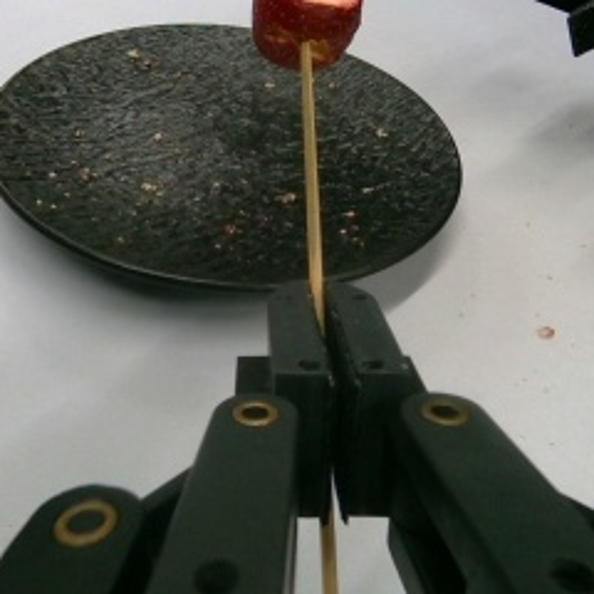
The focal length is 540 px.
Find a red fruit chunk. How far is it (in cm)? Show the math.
Position in the image: (275, 30)
Endpoints: (253, 34), (352, 34)
Apparent size = 352 − 253 = 99 px
Physical size ≈ 3.1 cm
Distance from the camera = focal length × physical size ÷ apparent size = 540 × 3.1 ÷ 99 = 16.9 cm
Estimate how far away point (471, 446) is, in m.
0.06
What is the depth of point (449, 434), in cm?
6.6
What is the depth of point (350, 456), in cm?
7.9
